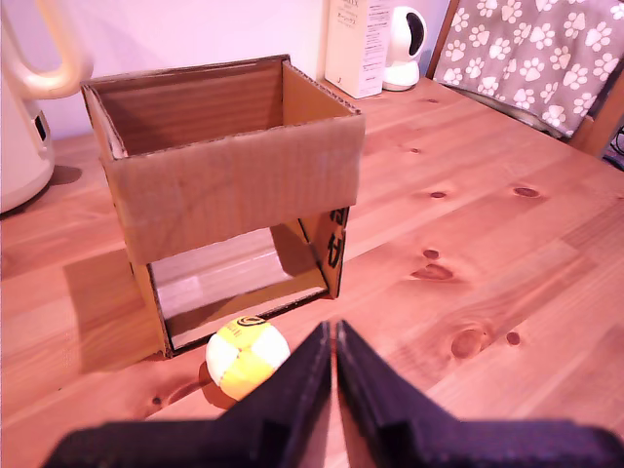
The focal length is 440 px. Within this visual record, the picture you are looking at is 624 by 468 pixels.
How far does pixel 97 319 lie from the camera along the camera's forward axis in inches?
14.09

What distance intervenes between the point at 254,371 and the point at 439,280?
0.20 m

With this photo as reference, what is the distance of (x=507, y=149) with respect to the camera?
612 millimetres

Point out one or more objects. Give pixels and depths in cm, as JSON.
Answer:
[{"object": "cream kettle", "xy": [24, 108], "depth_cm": 41.2}, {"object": "footbag", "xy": [248, 357], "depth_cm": 29.2}, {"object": "cardboard dice tower", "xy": [229, 180], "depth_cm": 25.6}]

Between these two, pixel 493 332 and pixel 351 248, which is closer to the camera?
pixel 493 332

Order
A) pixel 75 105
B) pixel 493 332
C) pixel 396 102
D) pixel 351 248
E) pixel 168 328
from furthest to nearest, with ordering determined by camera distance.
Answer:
1. pixel 396 102
2. pixel 75 105
3. pixel 351 248
4. pixel 493 332
5. pixel 168 328

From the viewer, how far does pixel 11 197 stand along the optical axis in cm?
43.3

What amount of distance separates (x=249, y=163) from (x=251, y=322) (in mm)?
117

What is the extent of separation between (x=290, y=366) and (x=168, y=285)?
269mm

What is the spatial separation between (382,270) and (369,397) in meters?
0.34

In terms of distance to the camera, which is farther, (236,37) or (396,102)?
(396,102)

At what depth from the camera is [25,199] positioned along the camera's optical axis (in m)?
0.45

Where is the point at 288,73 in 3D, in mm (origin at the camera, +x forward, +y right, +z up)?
(336, -20, 125)

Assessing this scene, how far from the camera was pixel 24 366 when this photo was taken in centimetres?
32.3

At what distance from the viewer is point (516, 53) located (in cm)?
68.9

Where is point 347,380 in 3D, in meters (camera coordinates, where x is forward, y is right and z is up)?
(0.098, 0.007, -0.032)

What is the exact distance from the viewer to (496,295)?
1.325 feet

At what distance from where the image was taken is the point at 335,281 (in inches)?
14.69
